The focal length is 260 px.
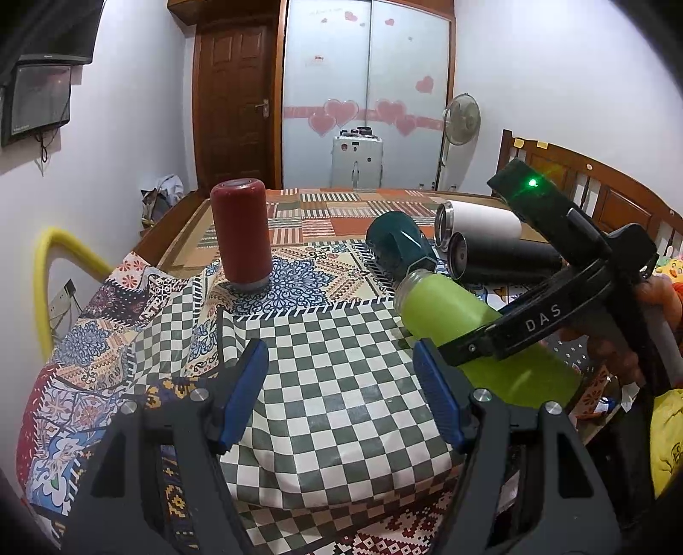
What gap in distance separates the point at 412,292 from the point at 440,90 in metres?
2.48

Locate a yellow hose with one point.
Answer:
(42, 273)

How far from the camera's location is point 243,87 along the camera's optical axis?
199.0 cm

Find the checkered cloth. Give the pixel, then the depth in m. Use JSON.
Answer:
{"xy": [342, 376], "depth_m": 0.202}

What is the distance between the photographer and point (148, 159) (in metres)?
1.43

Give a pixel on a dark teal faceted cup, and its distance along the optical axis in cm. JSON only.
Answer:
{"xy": [399, 246], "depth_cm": 29.8}

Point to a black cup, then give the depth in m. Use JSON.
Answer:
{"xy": [508, 258], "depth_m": 0.292}

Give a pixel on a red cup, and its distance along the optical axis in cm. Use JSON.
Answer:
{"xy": [241, 233], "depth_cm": 25.0}

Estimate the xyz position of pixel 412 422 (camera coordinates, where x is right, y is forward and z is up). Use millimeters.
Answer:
(51, 163, -106)

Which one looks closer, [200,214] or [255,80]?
[200,214]

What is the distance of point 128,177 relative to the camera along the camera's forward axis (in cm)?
118.4

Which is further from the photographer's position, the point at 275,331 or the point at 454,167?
the point at 454,167

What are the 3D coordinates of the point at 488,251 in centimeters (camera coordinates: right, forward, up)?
(18.2, 29.1, 2.9)

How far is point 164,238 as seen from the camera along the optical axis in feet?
2.40

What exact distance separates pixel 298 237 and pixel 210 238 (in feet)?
1.06

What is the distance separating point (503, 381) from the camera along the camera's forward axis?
0.12 m

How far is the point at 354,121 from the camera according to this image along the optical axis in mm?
1912

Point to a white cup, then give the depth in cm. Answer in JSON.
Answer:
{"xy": [478, 220], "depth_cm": 34.2}

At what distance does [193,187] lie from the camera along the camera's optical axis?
2418 millimetres

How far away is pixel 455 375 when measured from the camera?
0.265ft

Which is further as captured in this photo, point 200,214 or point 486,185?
point 486,185

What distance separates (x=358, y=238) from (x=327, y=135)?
1510 millimetres

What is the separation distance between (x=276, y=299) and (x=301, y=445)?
0.562ft
